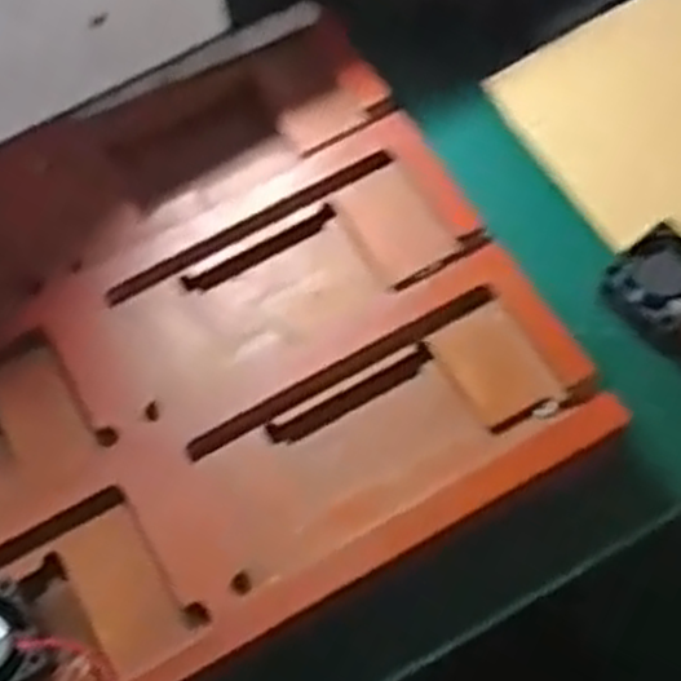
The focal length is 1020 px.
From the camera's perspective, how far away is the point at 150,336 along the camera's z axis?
1.468 feet

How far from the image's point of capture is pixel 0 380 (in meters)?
0.442

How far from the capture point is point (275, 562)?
15.56 inches

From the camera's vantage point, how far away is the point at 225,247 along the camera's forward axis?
0.464m

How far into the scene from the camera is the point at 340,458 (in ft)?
1.378

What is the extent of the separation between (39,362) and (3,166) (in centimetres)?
10.2

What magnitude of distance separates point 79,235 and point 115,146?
0.050m

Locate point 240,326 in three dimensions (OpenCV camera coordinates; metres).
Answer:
(-0.044, -0.006, 0.454)

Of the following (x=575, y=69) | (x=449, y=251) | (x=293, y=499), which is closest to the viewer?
(x=293, y=499)

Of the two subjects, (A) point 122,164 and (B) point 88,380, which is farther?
(A) point 122,164

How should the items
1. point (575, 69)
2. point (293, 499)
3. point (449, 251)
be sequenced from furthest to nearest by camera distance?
point (575, 69) > point (449, 251) > point (293, 499)

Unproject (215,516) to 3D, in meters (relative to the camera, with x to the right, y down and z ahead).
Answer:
(-0.050, 0.071, 0.405)

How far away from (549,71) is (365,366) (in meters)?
0.195

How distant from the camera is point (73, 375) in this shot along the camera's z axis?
0.430 m

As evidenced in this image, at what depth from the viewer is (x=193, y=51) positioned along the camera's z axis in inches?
19.80

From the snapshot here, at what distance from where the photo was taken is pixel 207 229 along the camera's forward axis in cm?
46.4

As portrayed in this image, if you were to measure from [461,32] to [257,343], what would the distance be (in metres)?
0.195

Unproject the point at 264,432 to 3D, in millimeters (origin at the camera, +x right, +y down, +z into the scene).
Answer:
(-32, 39, 424)

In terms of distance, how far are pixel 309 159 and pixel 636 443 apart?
195 mm

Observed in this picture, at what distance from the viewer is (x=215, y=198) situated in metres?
0.474

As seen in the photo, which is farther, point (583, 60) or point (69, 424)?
point (583, 60)

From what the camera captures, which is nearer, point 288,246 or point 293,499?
point 293,499

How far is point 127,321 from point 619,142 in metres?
0.254
